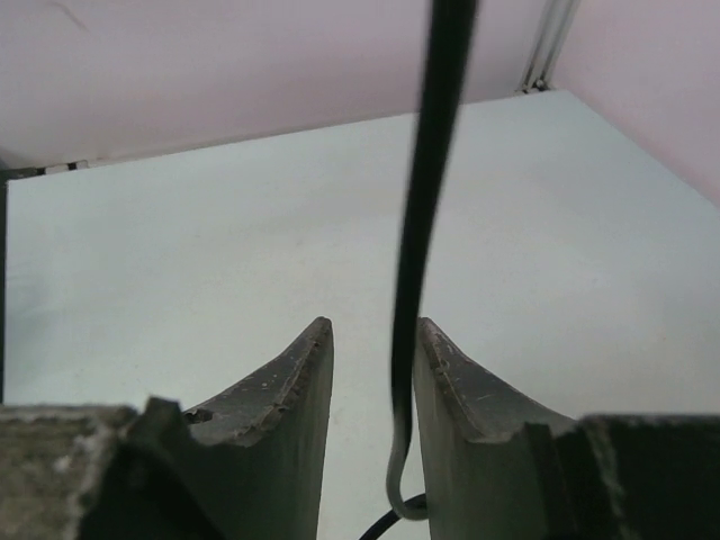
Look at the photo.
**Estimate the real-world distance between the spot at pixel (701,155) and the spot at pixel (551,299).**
About 30 cm.

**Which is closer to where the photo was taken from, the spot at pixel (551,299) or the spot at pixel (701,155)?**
The spot at pixel (551,299).

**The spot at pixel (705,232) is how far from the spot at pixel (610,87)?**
About 25 cm.

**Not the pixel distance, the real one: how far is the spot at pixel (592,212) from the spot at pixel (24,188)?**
About 57 cm.

